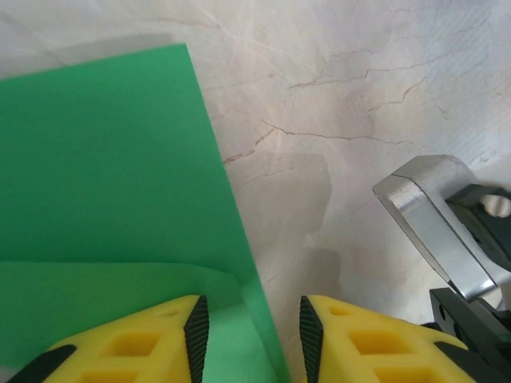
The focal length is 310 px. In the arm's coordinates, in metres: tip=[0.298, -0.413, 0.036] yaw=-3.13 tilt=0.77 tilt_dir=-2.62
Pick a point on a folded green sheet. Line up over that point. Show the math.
Folded green sheet: at (103, 160)
Spot straight below the gripper: (231, 298)
Gap right in the image ≈ -0.035 m
Gap up in the image ≈ 0.044 m
Image right, in the arm's axes = (cos(yaw), sin(yaw)) = (cos(-3.13), sin(-3.13)) = (-1.000, -0.012)
Image up, in the arm's axes = (-sin(yaw), cos(yaw)) = (0.012, -1.000)
Move = gap right × image right + gap up × image up = -0.035 × (-1.000, -0.012) + 0.044 × (0.012, -1.000) = (0.036, -0.044) m
Goal = tip + move = (0.298, -0.413) + (0.036, -0.044) = (0.334, -0.457) m
Length of the move = √(0.036² + (-0.044)²) = 0.057 m
Lined up before moving (within 0.02 m)? 0.057 ≥ 0.02, so no
